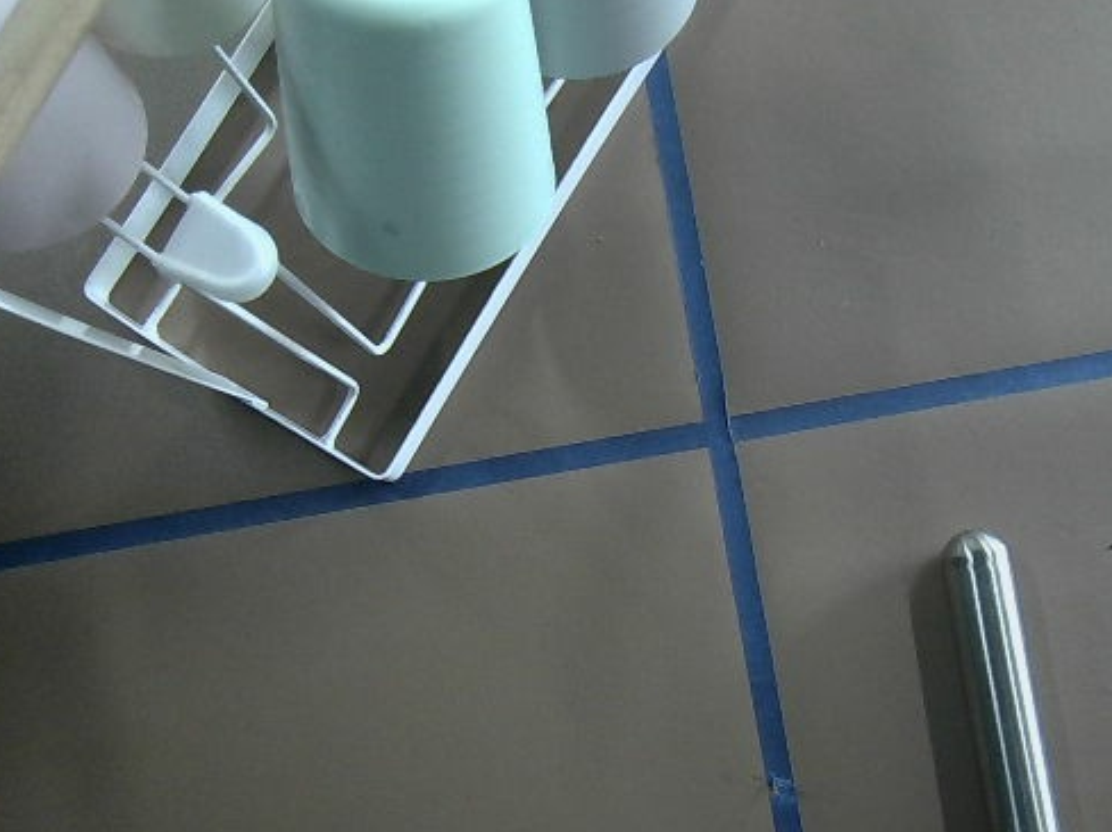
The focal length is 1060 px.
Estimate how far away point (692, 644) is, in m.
0.392
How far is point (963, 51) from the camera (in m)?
0.395
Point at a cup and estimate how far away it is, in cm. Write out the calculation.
Position in the image: (419, 153)
Endpoints: (287, 143), (547, 122)
Size in pixels = sqrt((547 - 287)^2 + (143 - 122)^2) = 261 px
True size ≈ 6.8 cm
Depth = focal length * true size / size in pixels = 1060 * 6.8 / 261 = 27.6 cm
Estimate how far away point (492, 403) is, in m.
0.394
